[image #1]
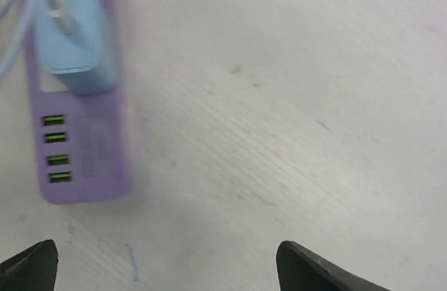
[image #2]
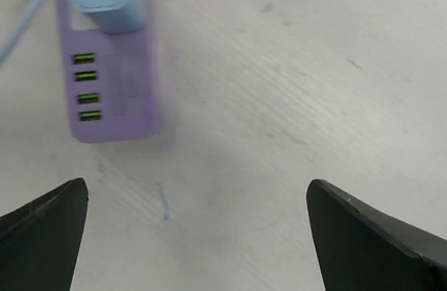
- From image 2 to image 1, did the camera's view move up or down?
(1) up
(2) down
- (1)
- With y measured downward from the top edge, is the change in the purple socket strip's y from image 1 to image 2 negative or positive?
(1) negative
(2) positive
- (1)
